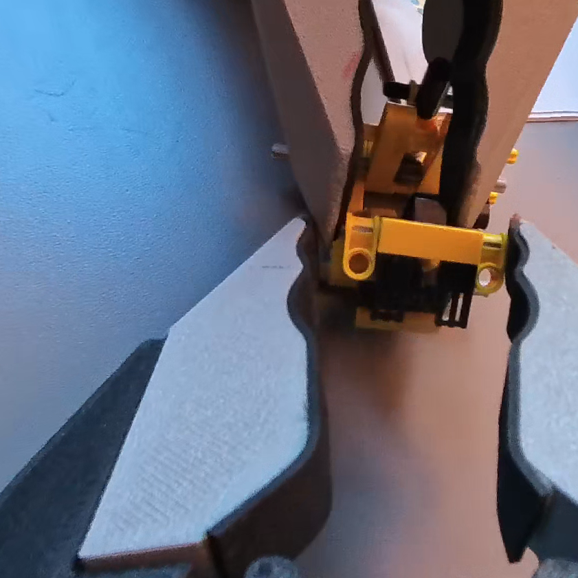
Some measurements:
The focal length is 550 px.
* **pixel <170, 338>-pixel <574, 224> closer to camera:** Pixel <170, 338>
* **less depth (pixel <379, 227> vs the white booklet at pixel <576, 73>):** Pixel <379, 227>
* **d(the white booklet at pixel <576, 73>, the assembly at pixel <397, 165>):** 12.7 cm
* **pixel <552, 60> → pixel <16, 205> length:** 13.7 cm
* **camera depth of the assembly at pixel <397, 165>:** 14.4 cm
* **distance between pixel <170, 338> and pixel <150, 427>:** 2.0 cm
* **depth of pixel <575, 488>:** 6.3 cm
